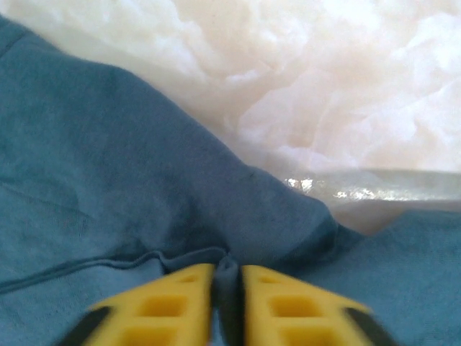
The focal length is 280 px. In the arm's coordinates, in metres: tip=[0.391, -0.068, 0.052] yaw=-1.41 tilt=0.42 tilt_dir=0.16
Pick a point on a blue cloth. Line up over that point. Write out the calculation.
Blue cloth: pixel (108, 179)
Spot straight below the gripper: (228, 278)
Gap right in the picture ≈ -0.050 m
Gap up in the picture ≈ 0.031 m
Picture right, in the arm's axes = (cos(yaw), sin(yaw)) = (cos(-1.41), sin(-1.41)) = (0.160, -0.987)
Picture up, in the arm's axes = (-sin(yaw), cos(yaw)) = (0.987, 0.160)
Move = gap right × picture right + gap up × picture up = -0.050 × (0.160, -0.987) + 0.031 × (0.987, 0.160) = (0.023, 0.054) m
Goal = tip + move = (0.391, -0.068) + (0.023, 0.054) = (0.414, -0.014) m
Length of the move = √(0.023² + 0.054²) = 0.059 m
Lined up before moving (within 0.02 m)? 0.059 ≥ 0.02, so no
